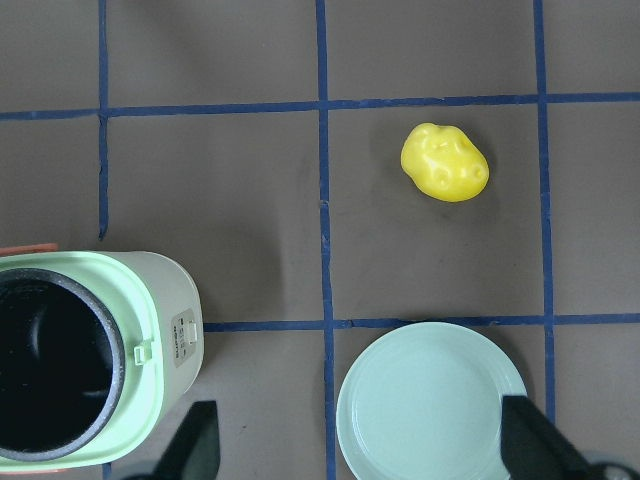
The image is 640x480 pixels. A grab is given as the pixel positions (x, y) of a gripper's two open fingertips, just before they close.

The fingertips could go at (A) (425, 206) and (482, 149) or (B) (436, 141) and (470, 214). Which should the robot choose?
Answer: A

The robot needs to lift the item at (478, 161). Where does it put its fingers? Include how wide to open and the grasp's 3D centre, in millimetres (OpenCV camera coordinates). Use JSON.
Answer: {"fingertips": [[410, 195], [471, 135]], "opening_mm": 88, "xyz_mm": [119, -74, 478]}

